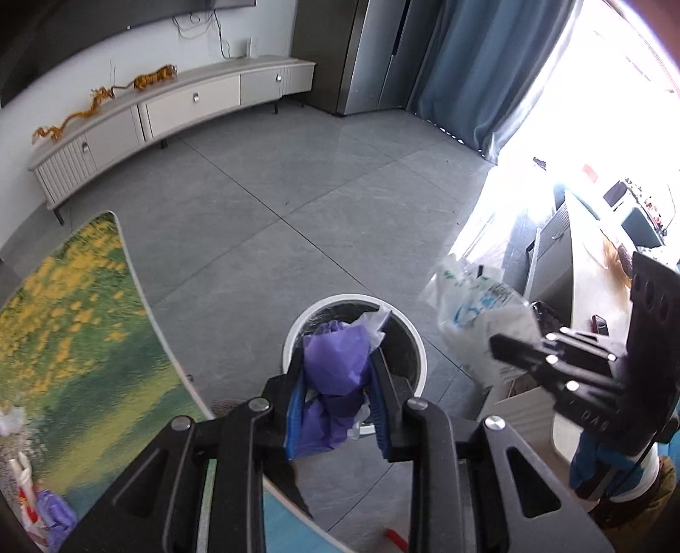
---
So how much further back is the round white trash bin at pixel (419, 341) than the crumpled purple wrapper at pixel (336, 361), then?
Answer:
36.5 centimeters
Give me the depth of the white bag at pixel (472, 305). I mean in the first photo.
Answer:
16.5 centimeters
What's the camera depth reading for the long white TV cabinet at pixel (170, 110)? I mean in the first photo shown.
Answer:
90.4 centimeters
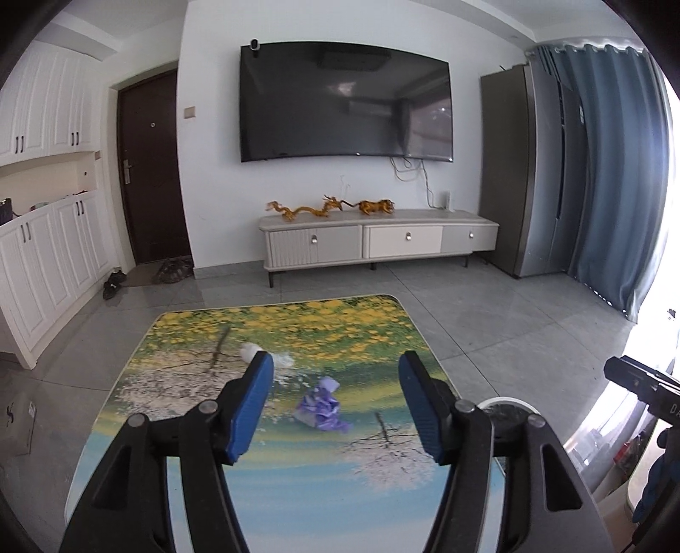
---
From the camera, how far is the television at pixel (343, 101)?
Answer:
144.5 centimeters
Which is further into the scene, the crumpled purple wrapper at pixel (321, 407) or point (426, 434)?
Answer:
the crumpled purple wrapper at pixel (321, 407)
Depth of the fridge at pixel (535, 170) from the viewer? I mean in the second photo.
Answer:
131.7 centimeters
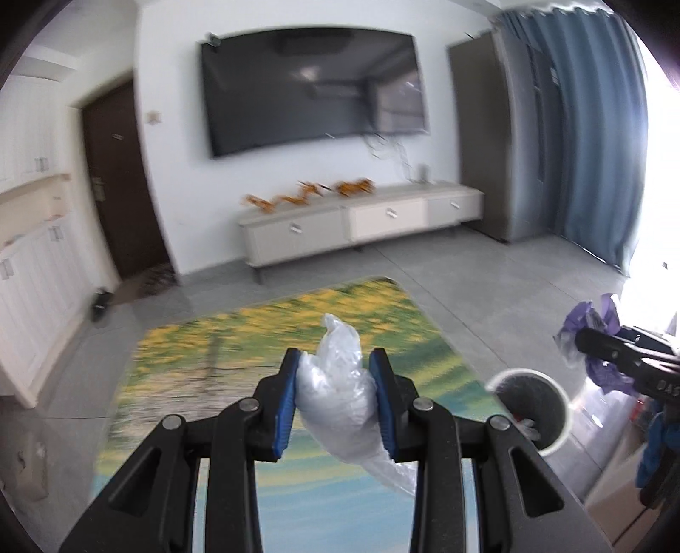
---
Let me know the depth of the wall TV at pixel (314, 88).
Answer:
134.4 centimeters
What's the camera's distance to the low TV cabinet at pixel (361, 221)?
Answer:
163.9 centimeters
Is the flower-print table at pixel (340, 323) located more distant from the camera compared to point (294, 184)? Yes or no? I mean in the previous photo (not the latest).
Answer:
no
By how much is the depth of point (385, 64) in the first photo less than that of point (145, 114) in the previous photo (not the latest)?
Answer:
26.8 centimeters
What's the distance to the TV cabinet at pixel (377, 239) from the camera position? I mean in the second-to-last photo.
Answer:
169.4 centimeters
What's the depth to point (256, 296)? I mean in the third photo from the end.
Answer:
74.4 centimeters
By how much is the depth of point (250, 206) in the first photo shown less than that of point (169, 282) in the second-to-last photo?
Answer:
81.6 centimeters
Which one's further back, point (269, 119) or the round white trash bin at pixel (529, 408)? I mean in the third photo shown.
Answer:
point (269, 119)
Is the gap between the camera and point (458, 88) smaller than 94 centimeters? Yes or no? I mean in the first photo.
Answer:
no
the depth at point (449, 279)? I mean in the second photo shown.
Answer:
176.3 centimeters
